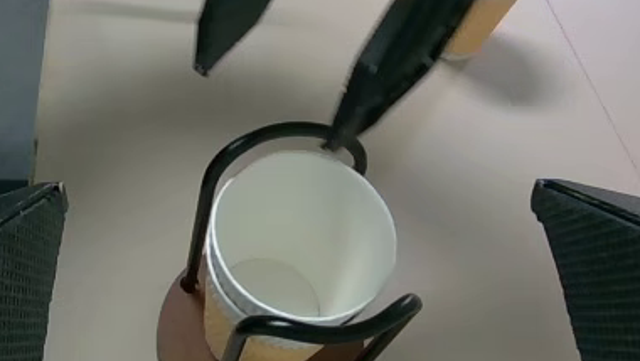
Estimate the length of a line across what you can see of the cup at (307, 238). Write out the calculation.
True size ~ 7.2 cm
Endpoints: (205, 268), (390, 215)
Size in pixels = sqrt((390 - 205)**2 + (268 - 215)**2) = 192 px
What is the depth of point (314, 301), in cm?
30.5
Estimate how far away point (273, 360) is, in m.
0.26
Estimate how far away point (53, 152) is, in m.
0.38
